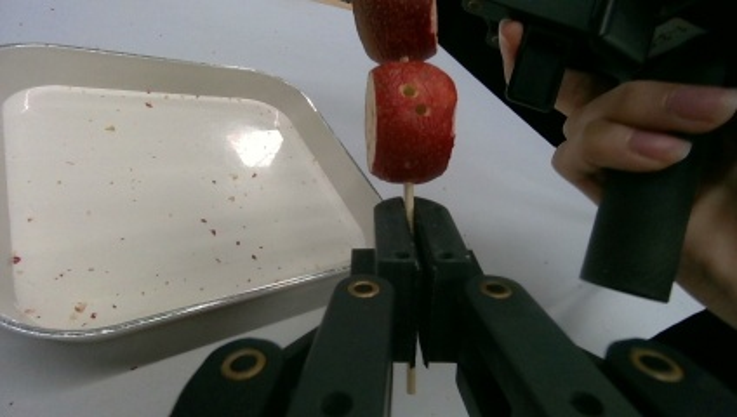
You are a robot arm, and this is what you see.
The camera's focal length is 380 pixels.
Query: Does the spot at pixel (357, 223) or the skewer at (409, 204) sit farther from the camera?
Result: the spot at pixel (357, 223)
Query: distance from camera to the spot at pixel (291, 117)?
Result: roughly 24.0 cm
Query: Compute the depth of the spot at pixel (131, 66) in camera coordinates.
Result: roughly 19.2 cm
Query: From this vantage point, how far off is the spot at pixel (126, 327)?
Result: roughly 10.4 cm
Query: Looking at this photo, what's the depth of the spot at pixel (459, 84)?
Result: roughly 46.2 cm
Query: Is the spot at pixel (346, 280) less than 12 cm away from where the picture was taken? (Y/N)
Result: Y
